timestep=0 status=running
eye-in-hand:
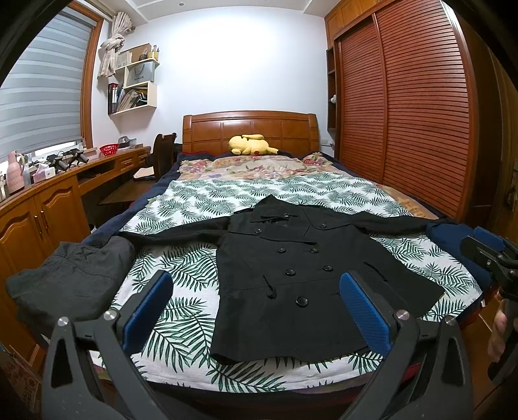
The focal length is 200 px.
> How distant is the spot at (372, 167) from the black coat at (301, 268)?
~122 centimeters
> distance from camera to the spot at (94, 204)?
~111 centimeters
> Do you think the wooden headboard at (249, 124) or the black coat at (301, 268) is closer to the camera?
the black coat
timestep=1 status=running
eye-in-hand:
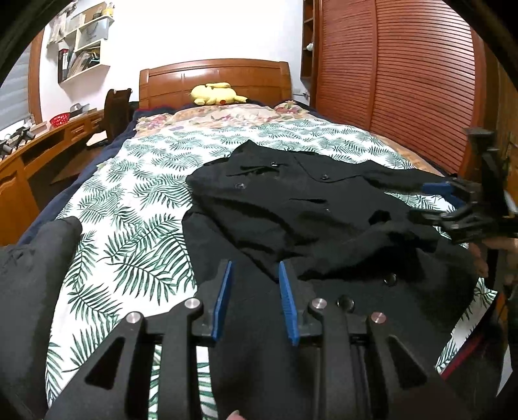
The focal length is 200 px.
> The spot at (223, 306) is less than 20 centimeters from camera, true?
yes
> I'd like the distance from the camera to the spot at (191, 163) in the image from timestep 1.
~57 centimeters
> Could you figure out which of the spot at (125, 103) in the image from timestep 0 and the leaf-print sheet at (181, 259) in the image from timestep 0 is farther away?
the spot at (125, 103) in the image from timestep 0
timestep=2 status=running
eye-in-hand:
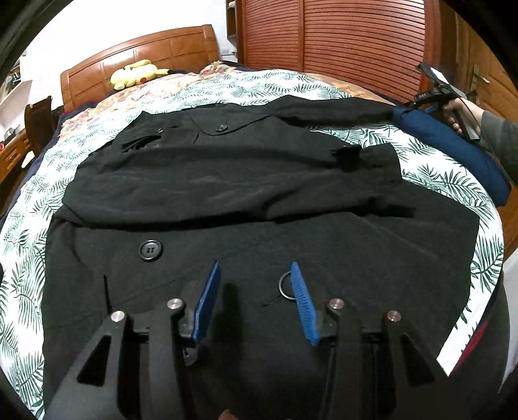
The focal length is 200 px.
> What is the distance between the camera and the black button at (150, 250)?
~16 centimeters
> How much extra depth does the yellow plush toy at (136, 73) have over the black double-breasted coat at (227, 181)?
~76 centimeters
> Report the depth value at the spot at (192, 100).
~56 centimeters
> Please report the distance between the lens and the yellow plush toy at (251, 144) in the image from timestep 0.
~180 centimeters
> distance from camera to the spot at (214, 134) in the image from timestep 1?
~87 centimeters
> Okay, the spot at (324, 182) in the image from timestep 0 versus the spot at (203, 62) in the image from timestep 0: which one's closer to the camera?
the spot at (324, 182) in the image from timestep 0
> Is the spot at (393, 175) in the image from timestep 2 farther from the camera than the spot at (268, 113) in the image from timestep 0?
no
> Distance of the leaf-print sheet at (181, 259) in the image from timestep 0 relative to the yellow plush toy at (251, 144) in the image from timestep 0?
~153 centimeters
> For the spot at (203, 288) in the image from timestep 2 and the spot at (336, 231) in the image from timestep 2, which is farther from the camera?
the spot at (336, 231) in the image from timestep 2
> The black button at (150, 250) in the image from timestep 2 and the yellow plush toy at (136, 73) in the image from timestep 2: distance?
~159 centimeters
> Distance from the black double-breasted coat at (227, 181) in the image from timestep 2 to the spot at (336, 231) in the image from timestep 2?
~14 centimeters
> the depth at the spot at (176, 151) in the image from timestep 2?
~28 centimeters
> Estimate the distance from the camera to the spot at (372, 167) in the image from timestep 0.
~128 centimeters
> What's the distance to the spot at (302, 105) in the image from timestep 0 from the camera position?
~197 centimeters
